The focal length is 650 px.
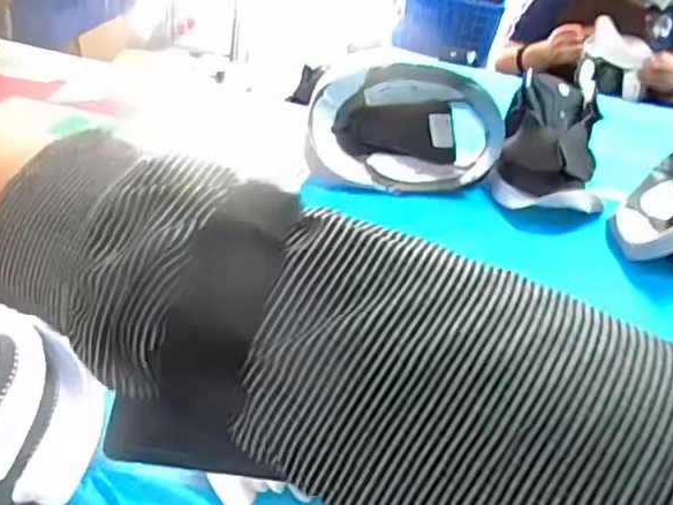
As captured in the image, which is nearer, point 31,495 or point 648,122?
point 31,495

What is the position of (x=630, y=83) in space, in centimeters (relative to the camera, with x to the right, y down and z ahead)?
(69.6, -40.0, 155.2)

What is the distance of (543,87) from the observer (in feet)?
3.068

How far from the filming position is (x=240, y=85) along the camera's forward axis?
267.8 cm

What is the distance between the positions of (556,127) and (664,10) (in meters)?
0.925

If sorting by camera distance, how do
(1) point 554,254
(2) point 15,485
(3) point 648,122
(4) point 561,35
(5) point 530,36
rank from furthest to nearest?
(5) point 530,36
(4) point 561,35
(3) point 648,122
(1) point 554,254
(2) point 15,485

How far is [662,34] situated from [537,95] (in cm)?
88.9

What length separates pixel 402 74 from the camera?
0.874m

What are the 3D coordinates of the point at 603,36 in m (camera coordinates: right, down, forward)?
(0.610, -0.495, 1.499)

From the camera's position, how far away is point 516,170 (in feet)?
2.993

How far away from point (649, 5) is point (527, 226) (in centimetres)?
106.3

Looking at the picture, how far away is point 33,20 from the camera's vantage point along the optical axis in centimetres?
207.5

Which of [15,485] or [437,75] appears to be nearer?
[15,485]

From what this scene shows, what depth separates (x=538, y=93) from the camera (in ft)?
3.048

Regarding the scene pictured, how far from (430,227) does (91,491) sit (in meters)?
0.533

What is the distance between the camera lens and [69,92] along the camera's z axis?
1.103 meters

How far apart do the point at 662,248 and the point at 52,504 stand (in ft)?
2.291

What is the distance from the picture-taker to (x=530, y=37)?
66.18 inches

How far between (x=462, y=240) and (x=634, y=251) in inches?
8.22

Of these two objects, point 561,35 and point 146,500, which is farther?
point 561,35

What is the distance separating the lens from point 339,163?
844mm

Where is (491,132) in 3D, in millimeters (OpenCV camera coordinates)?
(217, -169, 914)

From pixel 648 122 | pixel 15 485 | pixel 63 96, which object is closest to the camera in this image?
pixel 15 485
